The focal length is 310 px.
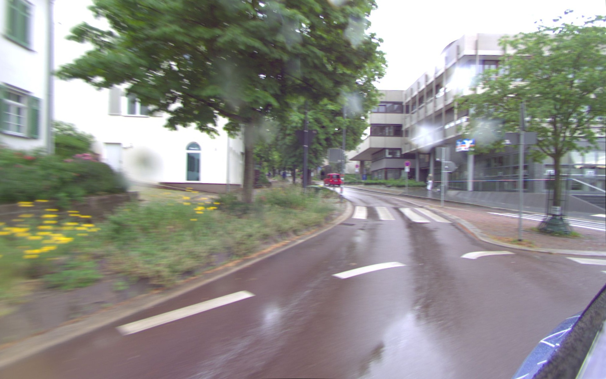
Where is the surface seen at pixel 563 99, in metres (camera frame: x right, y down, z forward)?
(7.78, -2.44, 9.22)

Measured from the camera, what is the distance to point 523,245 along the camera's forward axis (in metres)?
7.23

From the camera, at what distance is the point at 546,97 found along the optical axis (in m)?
8.76

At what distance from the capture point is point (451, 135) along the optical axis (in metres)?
30.1

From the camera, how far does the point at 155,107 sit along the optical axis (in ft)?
23.3

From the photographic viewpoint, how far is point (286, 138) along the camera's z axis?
60.1 ft

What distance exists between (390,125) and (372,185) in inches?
716

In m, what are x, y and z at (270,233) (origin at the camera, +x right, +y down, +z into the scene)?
(-0.62, 1.01, 6.87)

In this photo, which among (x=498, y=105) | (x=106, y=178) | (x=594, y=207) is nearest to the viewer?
(x=106, y=178)

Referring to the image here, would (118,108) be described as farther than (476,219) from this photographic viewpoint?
Yes

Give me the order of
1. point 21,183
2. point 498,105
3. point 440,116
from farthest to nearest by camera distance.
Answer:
point 440,116 → point 498,105 → point 21,183

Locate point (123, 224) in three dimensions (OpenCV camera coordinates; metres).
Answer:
(-2.67, 0.56, 4.76)

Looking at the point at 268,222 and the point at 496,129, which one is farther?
the point at 496,129

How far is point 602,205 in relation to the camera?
17.1 metres

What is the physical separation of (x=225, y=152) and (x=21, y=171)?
1324cm

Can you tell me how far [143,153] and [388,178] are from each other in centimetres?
3259

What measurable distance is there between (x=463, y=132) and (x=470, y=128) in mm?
226

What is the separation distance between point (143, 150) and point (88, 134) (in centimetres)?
314

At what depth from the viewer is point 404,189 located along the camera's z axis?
34993 millimetres

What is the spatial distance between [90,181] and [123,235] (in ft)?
13.3

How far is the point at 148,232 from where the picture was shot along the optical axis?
16.1 feet

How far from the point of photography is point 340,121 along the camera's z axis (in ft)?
60.2

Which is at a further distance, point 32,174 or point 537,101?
point 537,101
